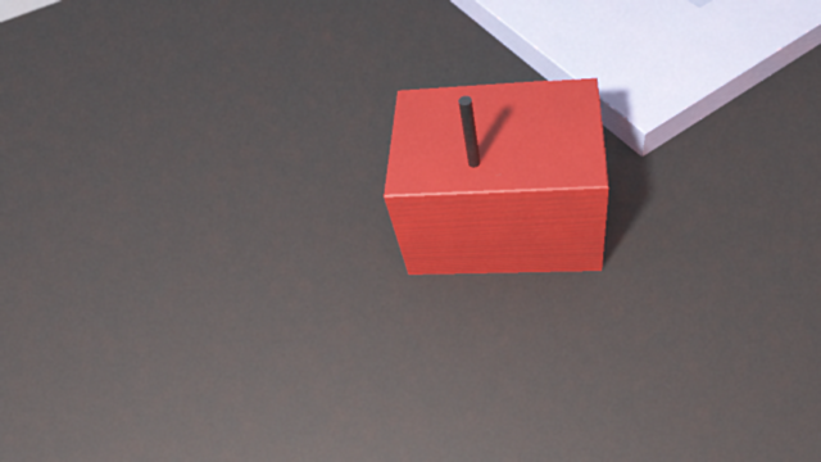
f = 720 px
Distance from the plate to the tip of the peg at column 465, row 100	3.0 cm
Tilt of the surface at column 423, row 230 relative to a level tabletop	90 deg
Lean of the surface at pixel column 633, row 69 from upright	90 deg
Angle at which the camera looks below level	53 deg
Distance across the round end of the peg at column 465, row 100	0.4 cm
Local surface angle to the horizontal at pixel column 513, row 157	0 deg
